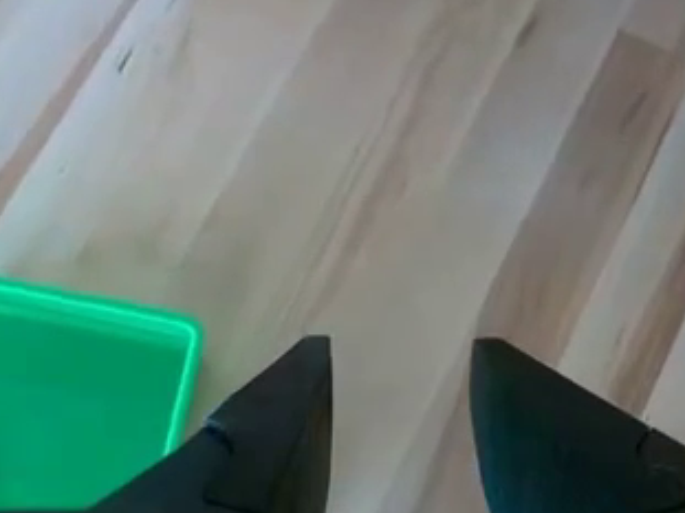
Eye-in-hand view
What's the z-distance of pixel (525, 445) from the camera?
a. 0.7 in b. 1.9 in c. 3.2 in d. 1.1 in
c
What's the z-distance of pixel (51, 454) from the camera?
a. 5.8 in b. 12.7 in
b
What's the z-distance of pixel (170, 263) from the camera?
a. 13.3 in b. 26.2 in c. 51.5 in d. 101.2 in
a
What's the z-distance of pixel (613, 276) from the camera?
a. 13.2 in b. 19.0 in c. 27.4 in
a
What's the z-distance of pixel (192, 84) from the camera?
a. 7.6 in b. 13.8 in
b
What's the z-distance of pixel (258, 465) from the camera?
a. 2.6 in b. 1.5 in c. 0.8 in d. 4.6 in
a
